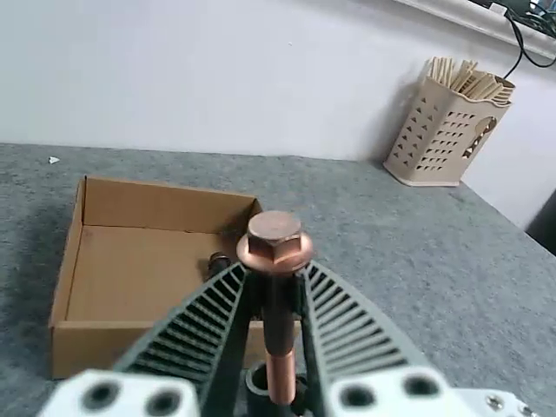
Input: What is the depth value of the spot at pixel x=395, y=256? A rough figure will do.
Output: That's 47 centimetres.
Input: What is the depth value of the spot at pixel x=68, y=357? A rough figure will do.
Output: That's 22 centimetres.
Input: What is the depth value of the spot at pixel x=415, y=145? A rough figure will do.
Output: That's 61 centimetres.
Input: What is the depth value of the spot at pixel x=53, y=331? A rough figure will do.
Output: That's 21 centimetres.
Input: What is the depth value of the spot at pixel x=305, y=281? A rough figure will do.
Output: That's 11 centimetres.
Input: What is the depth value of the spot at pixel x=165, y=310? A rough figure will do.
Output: That's 30 centimetres.
